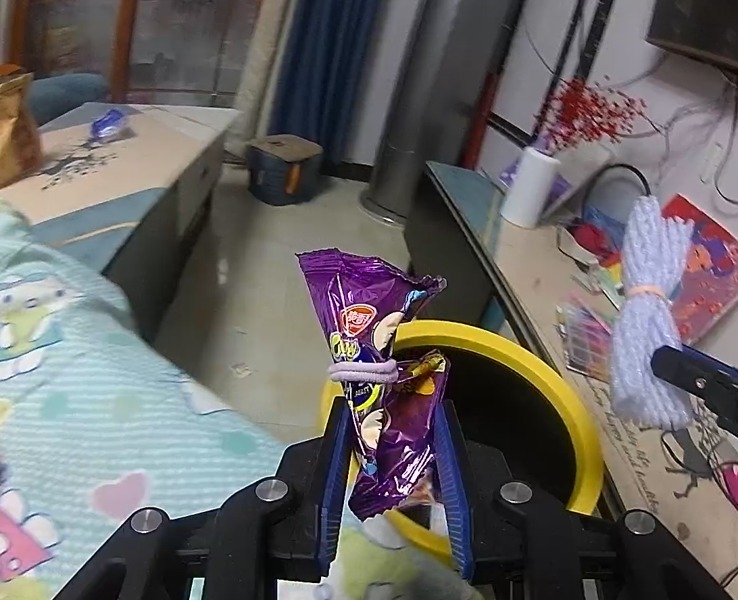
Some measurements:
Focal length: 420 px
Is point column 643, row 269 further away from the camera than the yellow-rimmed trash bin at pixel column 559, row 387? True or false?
False
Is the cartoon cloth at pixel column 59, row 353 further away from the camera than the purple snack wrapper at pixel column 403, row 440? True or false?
True
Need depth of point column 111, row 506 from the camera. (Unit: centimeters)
Around 16.2 centimeters
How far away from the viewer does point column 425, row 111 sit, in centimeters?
Around 157.3 centimeters
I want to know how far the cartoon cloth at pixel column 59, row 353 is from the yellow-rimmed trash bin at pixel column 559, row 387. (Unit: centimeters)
Around 45.7 centimeters
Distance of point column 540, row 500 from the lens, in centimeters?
Around 6.9 centimeters
